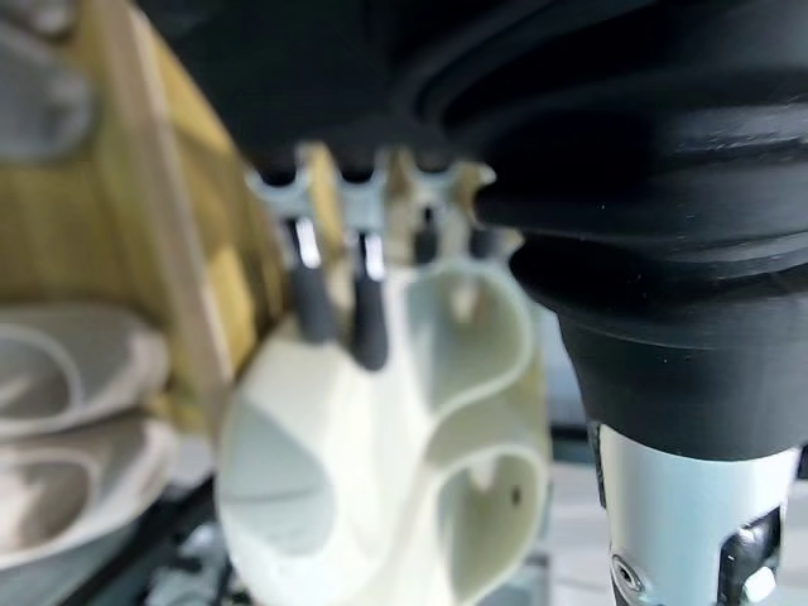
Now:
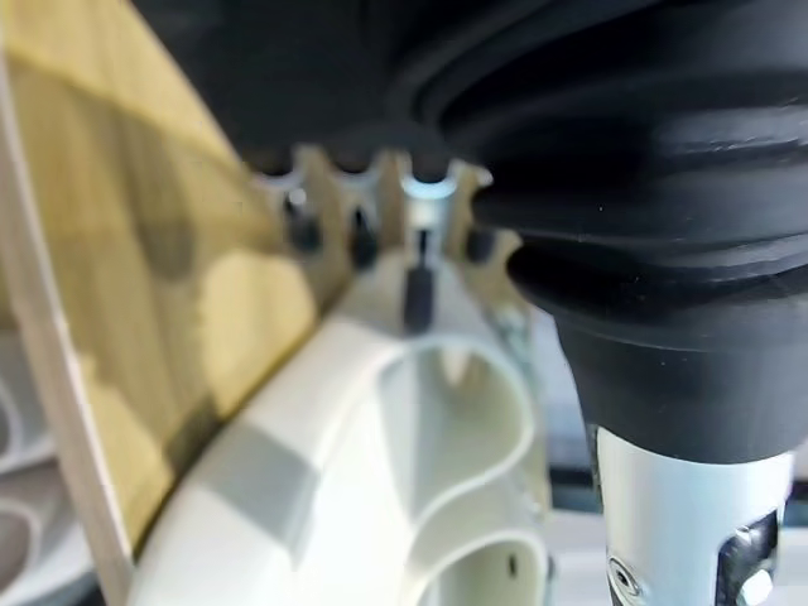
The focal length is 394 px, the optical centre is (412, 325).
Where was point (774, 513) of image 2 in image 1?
on the gripper
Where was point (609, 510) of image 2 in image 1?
on the gripper
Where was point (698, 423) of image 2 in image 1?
on the gripper
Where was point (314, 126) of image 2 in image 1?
on the gripper
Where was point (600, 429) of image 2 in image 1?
on the gripper
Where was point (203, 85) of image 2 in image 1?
on the gripper
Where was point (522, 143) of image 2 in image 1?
on the gripper
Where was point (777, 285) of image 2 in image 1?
on the gripper
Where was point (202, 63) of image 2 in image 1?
on the gripper
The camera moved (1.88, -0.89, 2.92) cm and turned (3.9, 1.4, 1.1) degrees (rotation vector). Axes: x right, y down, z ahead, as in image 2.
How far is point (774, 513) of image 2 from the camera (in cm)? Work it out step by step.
Match in image 1: it moves with the camera, so can't triangulate
Estimated depth ≈ 8.8 cm
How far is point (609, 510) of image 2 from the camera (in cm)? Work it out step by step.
Match in image 1: it moves with the camera, so can't triangulate
Estimated depth ≈ 10.8 cm
